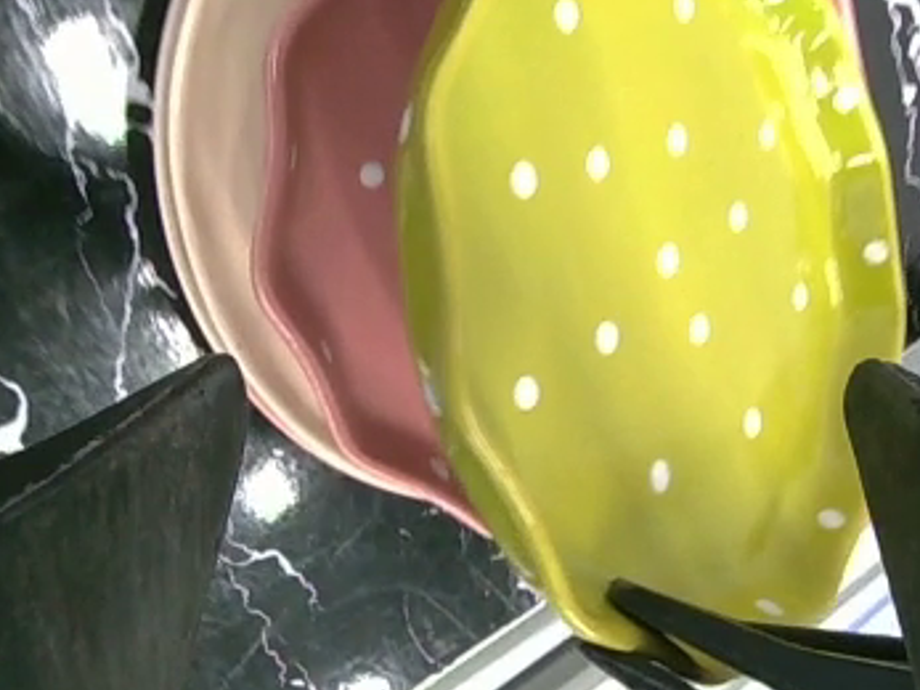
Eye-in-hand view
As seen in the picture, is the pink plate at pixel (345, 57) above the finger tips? Yes.
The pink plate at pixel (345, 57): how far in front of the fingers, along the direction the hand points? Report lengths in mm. ~107 millimetres.
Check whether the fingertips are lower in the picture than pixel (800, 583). No.
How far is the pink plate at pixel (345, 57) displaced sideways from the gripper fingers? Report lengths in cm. Left: 5.0 centimetres.
